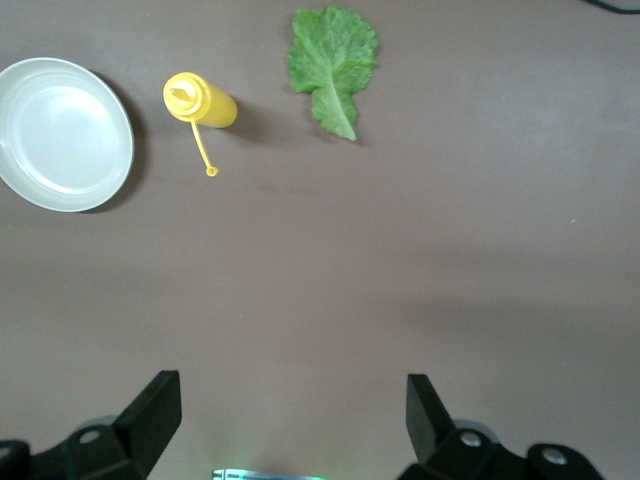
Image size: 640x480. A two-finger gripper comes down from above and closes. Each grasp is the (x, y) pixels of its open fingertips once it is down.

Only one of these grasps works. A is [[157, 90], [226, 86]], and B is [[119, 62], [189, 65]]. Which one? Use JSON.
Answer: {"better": "A", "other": "slips"}

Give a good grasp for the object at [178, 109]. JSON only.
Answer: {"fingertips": [[163, 121], [224, 77]]}

